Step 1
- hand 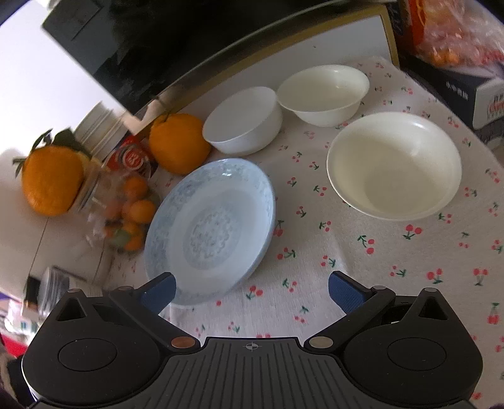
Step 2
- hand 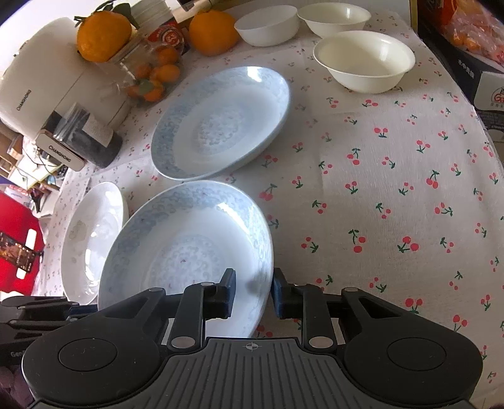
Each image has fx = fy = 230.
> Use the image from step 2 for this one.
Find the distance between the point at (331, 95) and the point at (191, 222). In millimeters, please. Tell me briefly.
roughly 203mm
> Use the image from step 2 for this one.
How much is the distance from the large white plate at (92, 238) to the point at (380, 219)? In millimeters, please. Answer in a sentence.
It's about 364mm.
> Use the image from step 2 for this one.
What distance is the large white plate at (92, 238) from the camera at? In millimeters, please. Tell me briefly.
About 293mm.
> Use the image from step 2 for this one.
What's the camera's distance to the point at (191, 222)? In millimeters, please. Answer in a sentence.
It's 194mm away.
